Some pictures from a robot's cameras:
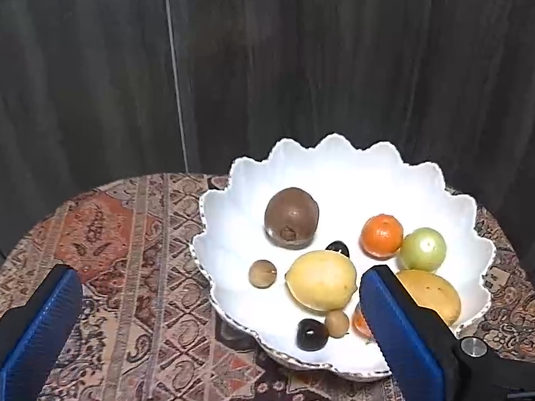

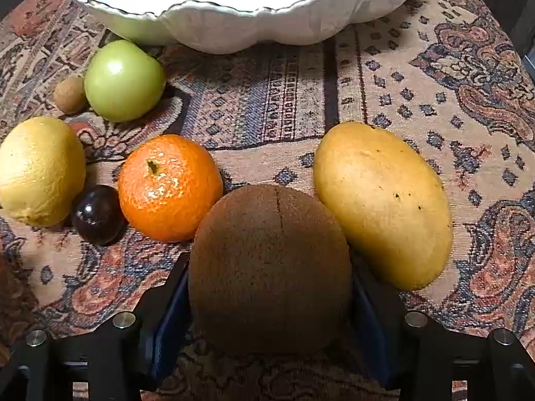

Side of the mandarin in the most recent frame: left.
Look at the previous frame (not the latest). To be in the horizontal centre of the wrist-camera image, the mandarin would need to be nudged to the left.
